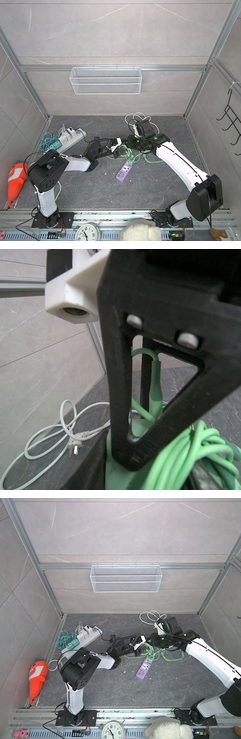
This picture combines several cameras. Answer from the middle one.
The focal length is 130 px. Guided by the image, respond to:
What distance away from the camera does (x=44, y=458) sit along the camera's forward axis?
0.396 meters

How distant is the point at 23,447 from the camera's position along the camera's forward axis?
0.455 metres

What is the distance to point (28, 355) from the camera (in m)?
0.482

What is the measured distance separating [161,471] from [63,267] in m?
0.121

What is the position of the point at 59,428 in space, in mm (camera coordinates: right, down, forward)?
(-191, 176, 480)

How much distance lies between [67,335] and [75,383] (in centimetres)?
19.0

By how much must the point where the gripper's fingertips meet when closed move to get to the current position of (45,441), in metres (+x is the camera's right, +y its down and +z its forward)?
(-0.231, 0.151, 0.355)

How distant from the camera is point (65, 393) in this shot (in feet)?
1.907

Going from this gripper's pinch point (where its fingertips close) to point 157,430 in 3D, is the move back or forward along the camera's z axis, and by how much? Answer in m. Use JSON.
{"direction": "back", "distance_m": 0.037}

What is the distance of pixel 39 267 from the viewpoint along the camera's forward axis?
20.70 inches

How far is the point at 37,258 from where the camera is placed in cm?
52.1

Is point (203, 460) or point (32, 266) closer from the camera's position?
point (203, 460)

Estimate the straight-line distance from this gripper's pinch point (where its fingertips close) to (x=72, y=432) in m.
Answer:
0.391

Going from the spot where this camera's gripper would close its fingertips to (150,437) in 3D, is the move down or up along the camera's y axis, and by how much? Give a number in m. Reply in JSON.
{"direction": "up", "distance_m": 0.018}

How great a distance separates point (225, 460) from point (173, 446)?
31 mm

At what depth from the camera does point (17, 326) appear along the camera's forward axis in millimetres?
465

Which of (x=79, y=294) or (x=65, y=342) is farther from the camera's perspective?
(x=65, y=342)

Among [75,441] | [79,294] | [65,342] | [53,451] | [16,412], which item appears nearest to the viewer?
[79,294]

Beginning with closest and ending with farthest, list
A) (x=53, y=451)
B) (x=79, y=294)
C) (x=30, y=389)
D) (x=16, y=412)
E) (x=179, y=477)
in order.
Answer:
(x=179, y=477), (x=79, y=294), (x=53, y=451), (x=16, y=412), (x=30, y=389)

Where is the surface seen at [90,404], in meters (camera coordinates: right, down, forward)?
(-0.108, 0.121, 0.542)

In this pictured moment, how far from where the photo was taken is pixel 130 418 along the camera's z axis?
2.68 inches

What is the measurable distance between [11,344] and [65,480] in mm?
376

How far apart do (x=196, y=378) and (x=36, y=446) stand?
52.0 cm

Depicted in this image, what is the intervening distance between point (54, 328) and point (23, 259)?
21.5cm

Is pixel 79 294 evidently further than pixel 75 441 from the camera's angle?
No

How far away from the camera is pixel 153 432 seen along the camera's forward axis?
2.33 inches

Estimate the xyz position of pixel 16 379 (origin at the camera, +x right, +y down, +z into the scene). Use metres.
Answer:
(-0.298, 0.025, 0.455)
